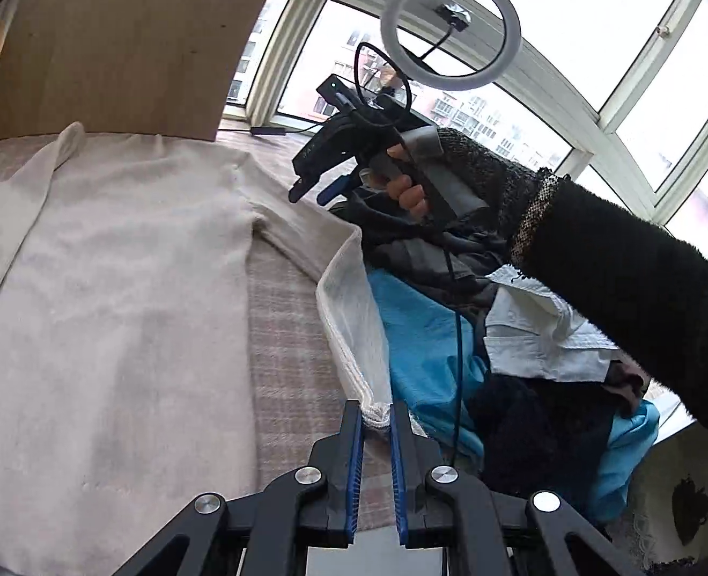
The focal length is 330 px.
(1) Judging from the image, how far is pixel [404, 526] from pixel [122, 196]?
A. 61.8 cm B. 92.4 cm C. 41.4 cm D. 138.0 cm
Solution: C. 41.4 cm
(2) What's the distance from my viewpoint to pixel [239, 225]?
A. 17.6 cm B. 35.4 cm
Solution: B. 35.4 cm
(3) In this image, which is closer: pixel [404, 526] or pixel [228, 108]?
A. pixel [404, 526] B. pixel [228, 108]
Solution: A. pixel [404, 526]
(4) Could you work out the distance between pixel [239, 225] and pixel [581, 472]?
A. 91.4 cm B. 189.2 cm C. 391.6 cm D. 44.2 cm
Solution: D. 44.2 cm
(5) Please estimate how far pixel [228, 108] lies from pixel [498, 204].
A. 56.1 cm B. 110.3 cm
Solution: A. 56.1 cm
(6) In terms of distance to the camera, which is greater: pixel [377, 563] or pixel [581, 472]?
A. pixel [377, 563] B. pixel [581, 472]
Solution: B. pixel [581, 472]
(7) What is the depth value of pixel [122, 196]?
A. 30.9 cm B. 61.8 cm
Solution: A. 30.9 cm
